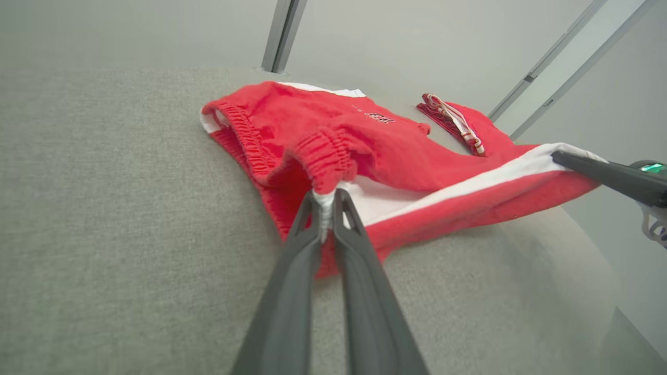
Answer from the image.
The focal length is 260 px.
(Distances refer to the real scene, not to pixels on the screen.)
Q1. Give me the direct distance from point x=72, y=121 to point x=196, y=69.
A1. About 15.6 cm.

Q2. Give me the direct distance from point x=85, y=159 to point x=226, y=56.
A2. About 52.4 cm.

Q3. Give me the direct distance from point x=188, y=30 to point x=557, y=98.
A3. About 133.0 cm.

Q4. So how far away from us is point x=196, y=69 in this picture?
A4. 30.3 cm or so.

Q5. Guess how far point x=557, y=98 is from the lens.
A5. Somewhere near 102.2 cm.

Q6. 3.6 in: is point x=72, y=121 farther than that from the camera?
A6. yes

